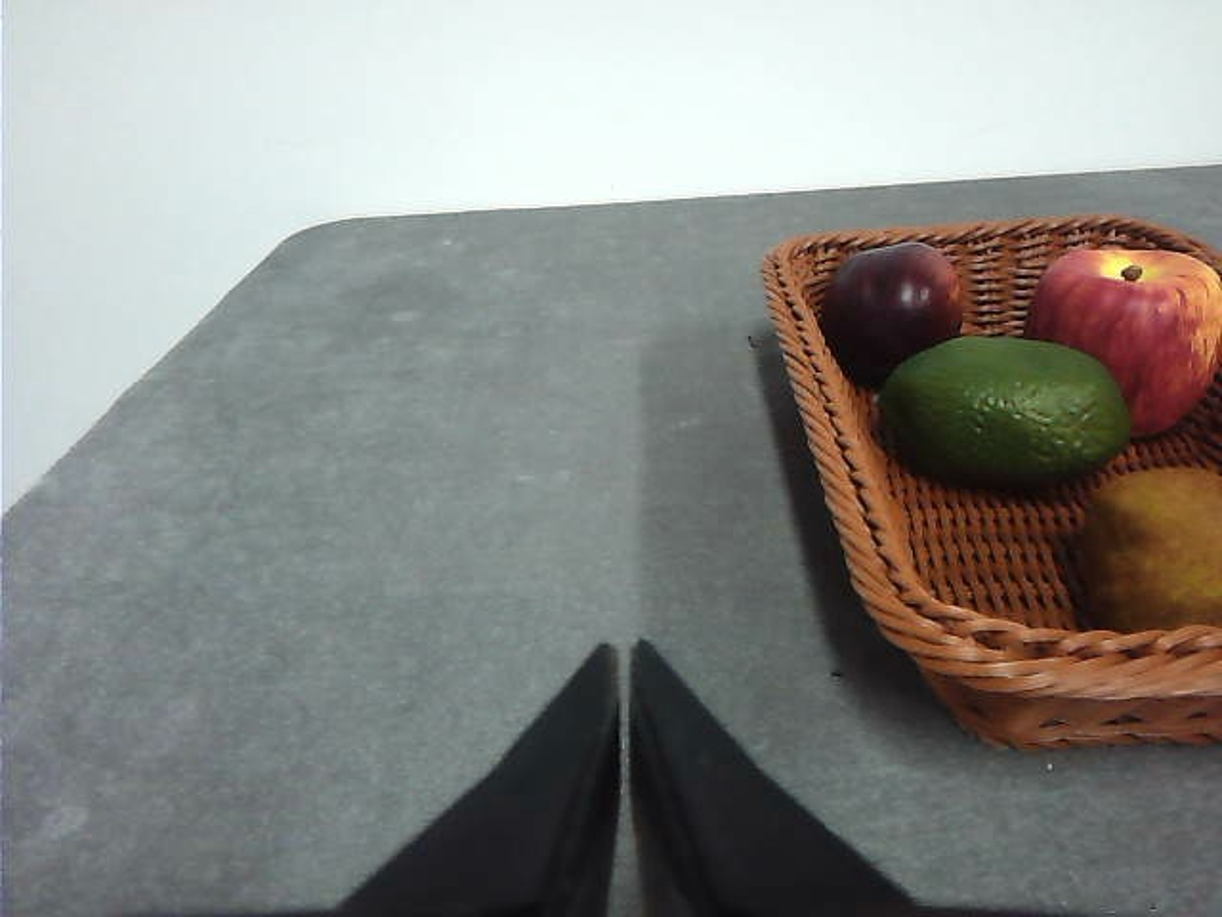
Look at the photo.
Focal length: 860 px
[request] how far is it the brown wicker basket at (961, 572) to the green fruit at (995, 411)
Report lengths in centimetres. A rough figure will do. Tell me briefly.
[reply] Estimated: 6 centimeters.
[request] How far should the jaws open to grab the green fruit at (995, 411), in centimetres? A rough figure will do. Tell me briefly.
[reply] My estimate is 6 centimeters.
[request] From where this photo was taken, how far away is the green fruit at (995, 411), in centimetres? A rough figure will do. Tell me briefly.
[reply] Roughly 30 centimeters.
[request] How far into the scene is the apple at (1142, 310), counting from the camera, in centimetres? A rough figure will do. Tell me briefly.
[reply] The depth is 32 centimeters.
